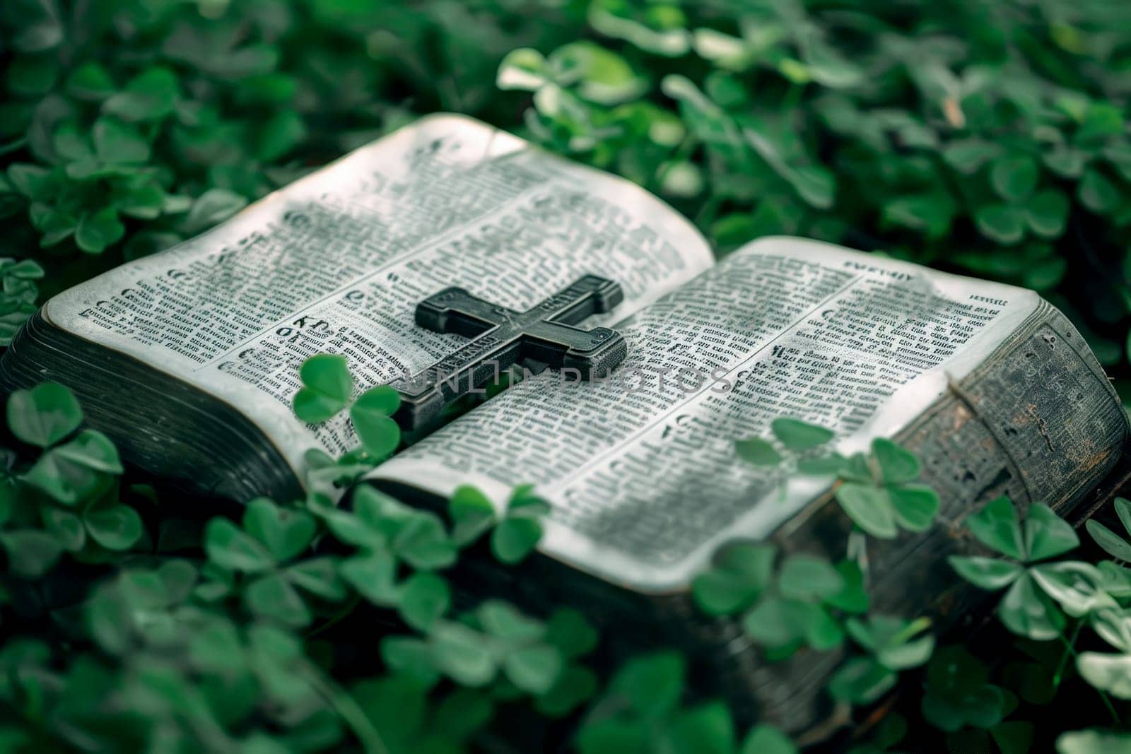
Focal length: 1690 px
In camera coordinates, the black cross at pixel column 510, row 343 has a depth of 0.381 meters.
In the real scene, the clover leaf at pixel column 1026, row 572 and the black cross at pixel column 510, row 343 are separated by 0.123 meters, point to point.
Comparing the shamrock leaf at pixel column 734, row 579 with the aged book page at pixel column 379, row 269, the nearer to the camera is the shamrock leaf.
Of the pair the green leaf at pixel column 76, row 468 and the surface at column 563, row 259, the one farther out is the surface at column 563, row 259.
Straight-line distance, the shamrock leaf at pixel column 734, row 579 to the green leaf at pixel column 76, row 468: 0.131 meters.
